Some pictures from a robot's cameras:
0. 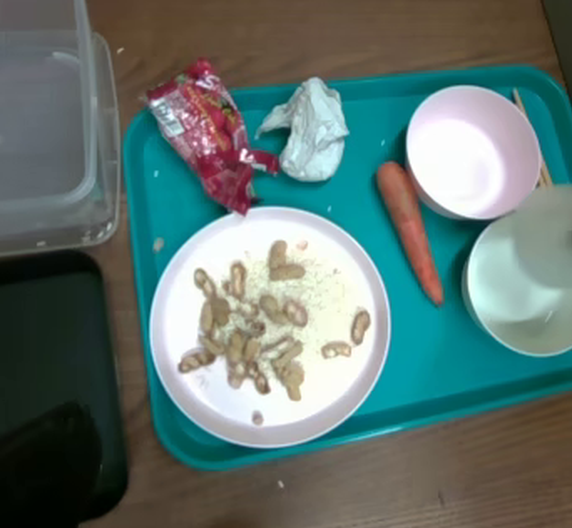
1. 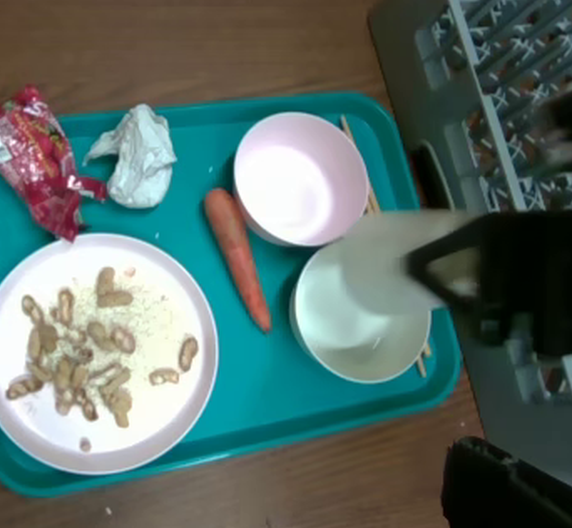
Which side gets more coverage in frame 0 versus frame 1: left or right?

left

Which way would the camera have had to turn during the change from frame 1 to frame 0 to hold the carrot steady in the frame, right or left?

right

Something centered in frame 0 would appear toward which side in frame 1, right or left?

left

